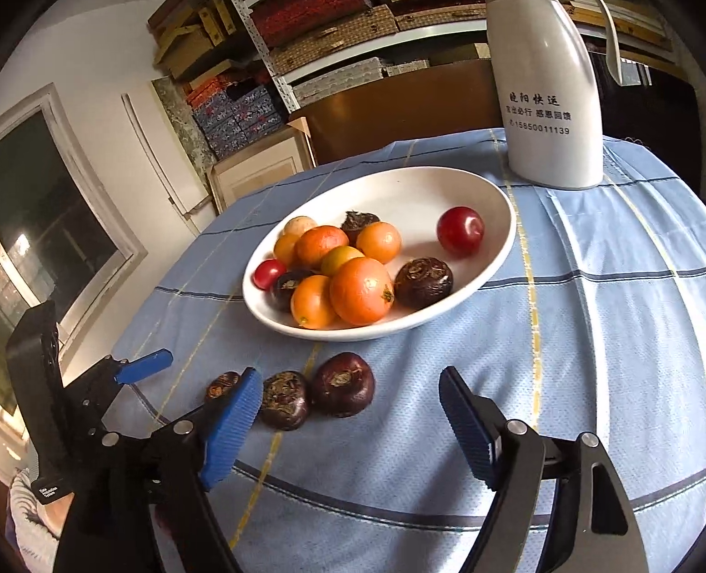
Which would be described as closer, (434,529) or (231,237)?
(434,529)

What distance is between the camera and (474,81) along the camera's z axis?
754mm

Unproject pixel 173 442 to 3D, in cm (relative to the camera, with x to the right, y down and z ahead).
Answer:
(-5.3, 4.6, 6.1)

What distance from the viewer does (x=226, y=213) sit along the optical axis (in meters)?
0.618

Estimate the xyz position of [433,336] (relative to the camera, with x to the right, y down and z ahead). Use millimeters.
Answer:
(54, 33, 180)

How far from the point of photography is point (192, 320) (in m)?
0.319

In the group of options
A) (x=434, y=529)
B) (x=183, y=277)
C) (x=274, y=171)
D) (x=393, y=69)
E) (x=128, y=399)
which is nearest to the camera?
(x=434, y=529)

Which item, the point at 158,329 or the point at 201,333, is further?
the point at 158,329

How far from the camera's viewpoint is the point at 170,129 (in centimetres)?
109.8

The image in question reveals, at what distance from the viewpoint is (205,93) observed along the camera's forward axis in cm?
110.9

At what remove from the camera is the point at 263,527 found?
11.5cm

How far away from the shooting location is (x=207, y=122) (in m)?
1.229

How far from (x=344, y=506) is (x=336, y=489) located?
1.2 cm

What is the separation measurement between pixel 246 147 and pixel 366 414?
4.629ft

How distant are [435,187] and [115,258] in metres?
1.435

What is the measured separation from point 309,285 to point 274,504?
5.93 inches

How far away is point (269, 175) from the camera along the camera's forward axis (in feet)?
3.962

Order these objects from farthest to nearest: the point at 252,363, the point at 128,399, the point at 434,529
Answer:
the point at 128,399 → the point at 252,363 → the point at 434,529

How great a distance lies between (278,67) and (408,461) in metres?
1.343

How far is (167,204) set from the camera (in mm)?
1174

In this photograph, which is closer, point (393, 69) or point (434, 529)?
point (434, 529)

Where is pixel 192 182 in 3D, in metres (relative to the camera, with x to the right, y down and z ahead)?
(-0.881, -0.584, 1.287)

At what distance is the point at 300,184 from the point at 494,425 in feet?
1.852
